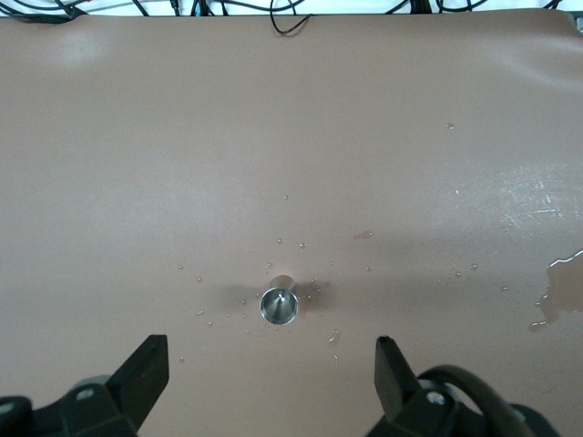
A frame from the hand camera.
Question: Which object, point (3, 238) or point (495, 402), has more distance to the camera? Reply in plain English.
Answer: Point (3, 238) is deeper.

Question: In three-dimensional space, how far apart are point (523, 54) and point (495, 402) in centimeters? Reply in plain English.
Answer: roughly 63.2 centimeters

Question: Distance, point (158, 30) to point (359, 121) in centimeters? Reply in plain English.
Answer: Somewhere around 35.1 centimeters.

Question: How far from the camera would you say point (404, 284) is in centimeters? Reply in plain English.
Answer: Approximately 55.7 centimeters.

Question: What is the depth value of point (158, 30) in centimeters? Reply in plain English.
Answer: 55.6 centimeters or so.

